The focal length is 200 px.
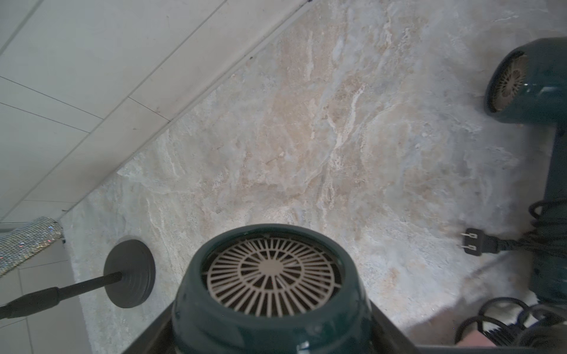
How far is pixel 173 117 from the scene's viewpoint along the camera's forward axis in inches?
14.42

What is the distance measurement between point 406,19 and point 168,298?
1.759ft

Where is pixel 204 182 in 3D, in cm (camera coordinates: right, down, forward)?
(-12.1, -0.5, 33.5)

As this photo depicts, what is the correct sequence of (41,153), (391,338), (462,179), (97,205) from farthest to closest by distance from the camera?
(97,205)
(41,153)
(462,179)
(391,338)

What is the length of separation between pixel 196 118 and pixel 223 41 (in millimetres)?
125

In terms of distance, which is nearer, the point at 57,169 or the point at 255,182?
the point at 255,182

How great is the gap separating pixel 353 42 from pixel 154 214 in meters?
0.417

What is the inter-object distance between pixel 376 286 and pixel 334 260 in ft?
0.737

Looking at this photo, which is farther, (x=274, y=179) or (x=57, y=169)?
(x=57, y=169)

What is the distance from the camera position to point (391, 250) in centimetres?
25.1

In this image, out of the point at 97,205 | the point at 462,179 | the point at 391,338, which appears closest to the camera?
the point at 391,338

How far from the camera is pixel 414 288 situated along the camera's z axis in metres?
0.241

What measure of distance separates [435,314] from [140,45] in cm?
49.9

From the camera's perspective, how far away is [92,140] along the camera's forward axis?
13.64 inches

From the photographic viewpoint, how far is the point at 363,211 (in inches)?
10.38

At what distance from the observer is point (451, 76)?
24.8cm

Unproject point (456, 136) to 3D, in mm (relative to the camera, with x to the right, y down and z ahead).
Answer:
(220, -56, 242)

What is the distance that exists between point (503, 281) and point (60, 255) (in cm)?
78.5

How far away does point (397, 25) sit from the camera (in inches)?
10.66

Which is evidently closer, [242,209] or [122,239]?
[242,209]

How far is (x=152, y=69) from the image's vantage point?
0.306 metres

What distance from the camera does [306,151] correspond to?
0.291 meters

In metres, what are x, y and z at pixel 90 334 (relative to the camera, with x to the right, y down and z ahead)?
(-0.361, 0.273, 0.383)
